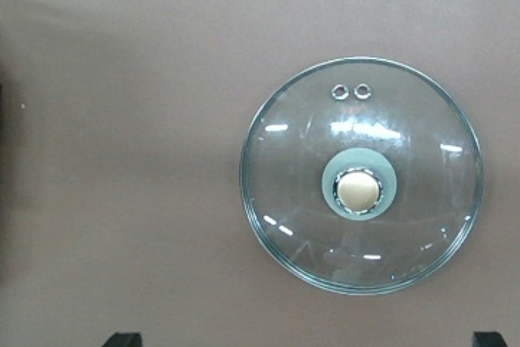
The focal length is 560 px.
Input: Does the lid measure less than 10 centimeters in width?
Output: no
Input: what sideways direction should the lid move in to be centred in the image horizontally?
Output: left
